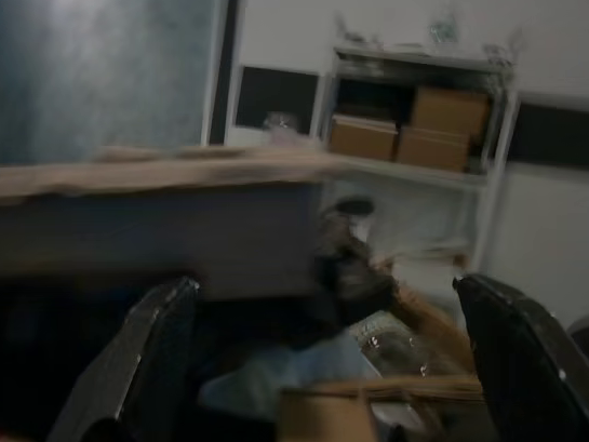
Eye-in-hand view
[INFO] the spot at pixel [552, 370] vs the spot at pixel [379, 286] nearer: the spot at pixel [552, 370]
[INFO] viewer distance to the spot at pixel [132, 414]: 6.5 cm
[INFO] the spot at pixel [322, 311] / the spot at pixel [361, 264] distance: 4.5 cm
